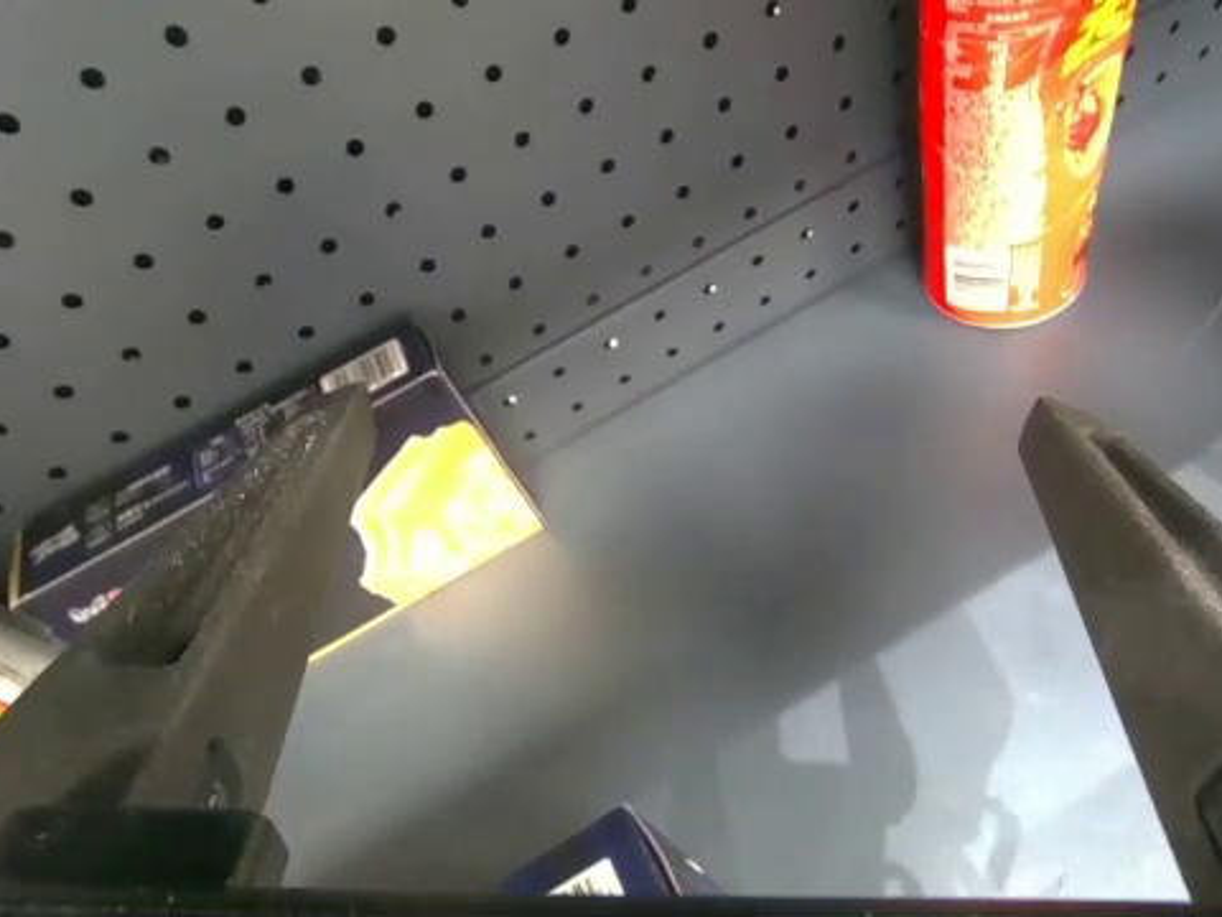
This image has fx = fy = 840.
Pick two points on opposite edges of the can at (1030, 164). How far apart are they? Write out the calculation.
Physical size ≈ 6.7 cm
Edge pixels: (922, 164), (1103, 164)
Apparent size = 1103 - 922 = 181 px
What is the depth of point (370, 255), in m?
0.294
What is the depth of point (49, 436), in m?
0.285
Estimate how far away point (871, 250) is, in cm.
39.3
